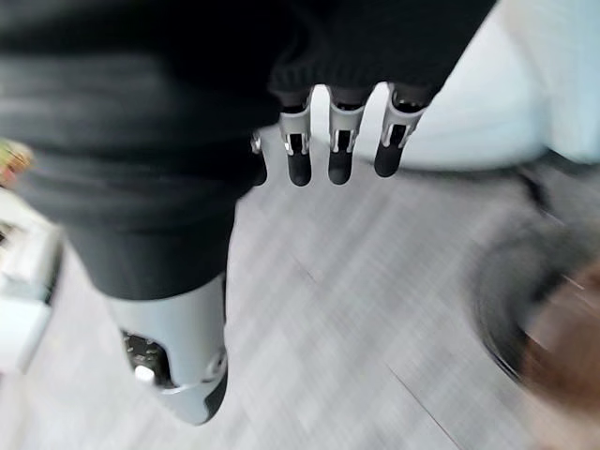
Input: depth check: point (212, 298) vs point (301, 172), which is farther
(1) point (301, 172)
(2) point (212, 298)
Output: 1
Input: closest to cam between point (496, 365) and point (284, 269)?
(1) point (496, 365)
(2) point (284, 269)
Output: 1
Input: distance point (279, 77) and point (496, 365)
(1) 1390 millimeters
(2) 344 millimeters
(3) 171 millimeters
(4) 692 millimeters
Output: 4
